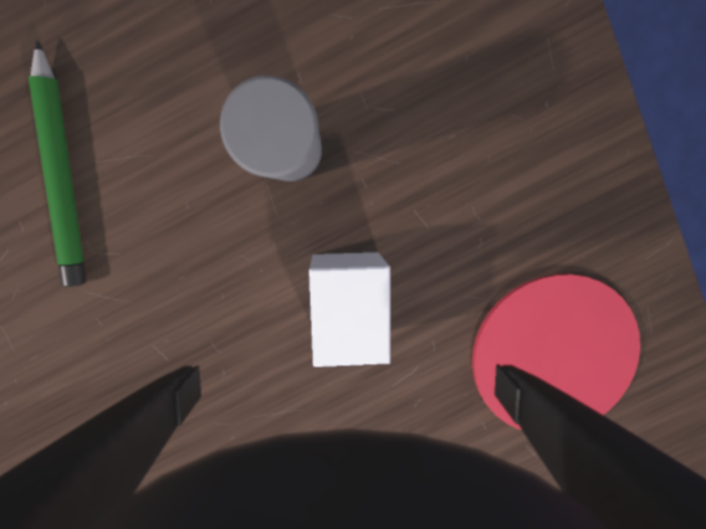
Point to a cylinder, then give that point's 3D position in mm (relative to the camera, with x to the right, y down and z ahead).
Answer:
(271,128), at (-27, -45, 126)

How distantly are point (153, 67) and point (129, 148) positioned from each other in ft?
0.14

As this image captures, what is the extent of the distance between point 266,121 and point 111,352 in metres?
0.17

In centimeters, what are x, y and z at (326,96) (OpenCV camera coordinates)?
(-1.4, -8.8, 19.9)

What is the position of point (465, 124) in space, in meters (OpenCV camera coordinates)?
(0.060, -0.075, 0.207)

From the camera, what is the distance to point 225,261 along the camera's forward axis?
21.2 cm

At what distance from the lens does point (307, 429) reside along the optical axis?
0.773ft

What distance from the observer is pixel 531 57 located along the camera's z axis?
0.20 meters

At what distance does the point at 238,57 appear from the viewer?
0.633 ft

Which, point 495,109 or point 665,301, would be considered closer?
point 495,109

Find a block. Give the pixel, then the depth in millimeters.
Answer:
(349,309), 179 millimeters

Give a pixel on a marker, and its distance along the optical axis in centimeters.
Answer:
[56, 170], 18.8 centimeters

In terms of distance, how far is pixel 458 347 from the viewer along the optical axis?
9.12 inches

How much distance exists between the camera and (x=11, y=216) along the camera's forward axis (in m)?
0.20

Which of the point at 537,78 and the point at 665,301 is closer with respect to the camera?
the point at 537,78

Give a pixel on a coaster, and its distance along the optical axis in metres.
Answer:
[561, 340], 0.231 metres

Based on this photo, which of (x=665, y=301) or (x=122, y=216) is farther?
(x=665, y=301)

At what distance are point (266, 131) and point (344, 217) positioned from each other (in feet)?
0.30

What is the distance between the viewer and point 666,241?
22.7 cm

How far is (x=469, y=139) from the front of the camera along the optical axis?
208 millimetres

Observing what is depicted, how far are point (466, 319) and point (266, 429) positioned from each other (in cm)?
13.7
